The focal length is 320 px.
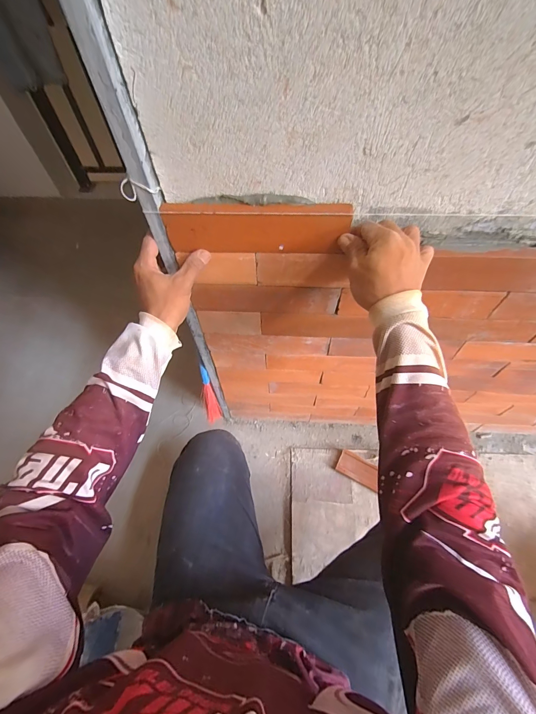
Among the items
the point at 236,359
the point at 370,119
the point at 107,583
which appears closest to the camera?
the point at 370,119

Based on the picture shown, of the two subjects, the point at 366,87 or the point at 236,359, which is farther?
the point at 236,359

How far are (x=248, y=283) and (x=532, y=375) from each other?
23.86 inches

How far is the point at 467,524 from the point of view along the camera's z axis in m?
0.277

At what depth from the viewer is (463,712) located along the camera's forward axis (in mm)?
203

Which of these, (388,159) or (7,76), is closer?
(388,159)

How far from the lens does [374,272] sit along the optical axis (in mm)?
340

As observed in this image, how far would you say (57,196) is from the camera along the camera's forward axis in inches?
55.80

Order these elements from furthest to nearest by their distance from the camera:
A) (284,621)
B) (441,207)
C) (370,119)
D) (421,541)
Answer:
1. (284,621)
2. (441,207)
3. (370,119)
4. (421,541)

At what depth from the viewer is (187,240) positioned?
0.412 meters

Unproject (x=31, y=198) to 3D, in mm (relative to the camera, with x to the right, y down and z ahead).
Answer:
(-1032, -689, 1384)

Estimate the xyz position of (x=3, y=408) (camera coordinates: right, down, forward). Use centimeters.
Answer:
(-89.3, 17.4, 107.2)

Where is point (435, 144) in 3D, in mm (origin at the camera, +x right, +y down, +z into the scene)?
(171, -217, 324)

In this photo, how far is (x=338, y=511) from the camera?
31.85 inches

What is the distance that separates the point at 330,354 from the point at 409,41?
1.449 ft

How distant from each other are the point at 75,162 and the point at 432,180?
1.580 m

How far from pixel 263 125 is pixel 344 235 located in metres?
0.145

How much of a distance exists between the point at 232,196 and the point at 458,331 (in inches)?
16.63

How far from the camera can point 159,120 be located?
31.9cm

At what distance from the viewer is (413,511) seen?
0.962 ft

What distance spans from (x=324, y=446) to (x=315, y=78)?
0.807m

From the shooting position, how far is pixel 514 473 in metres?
0.844
